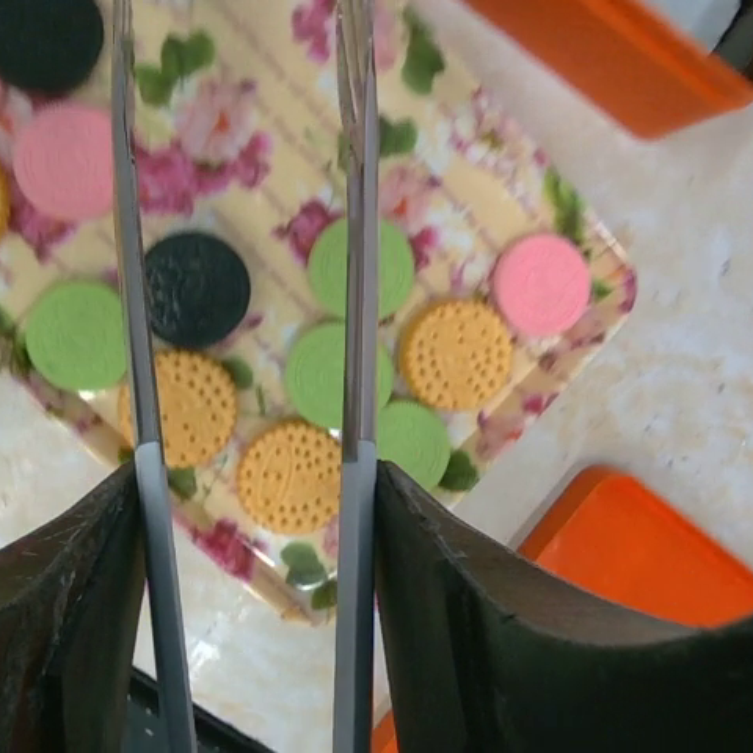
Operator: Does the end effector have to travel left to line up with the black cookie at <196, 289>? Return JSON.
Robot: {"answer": true}
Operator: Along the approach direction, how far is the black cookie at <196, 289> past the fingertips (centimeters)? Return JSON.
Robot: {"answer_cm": 12}
